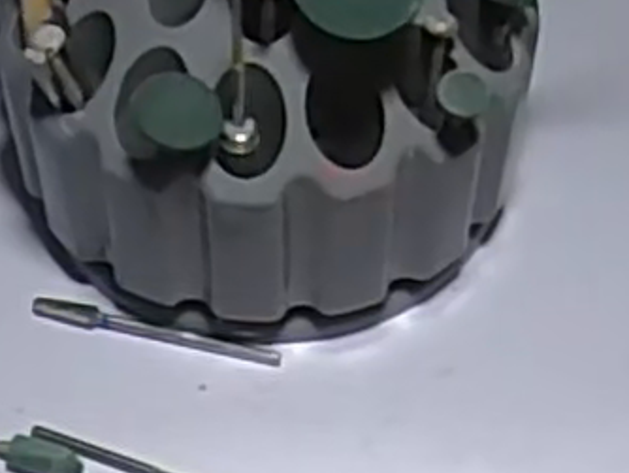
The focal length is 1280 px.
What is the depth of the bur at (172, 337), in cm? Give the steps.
Edges: (31, 305), (281, 356)
Real span ≈ 4.9 cm
Span in the image = √((281 − 31)² + (356 − 305)²) = 255 px
Distance from the camera = focal length × real span ÷ span in the image = 1280 × 4.9 ÷ 255 = 24.6 cm
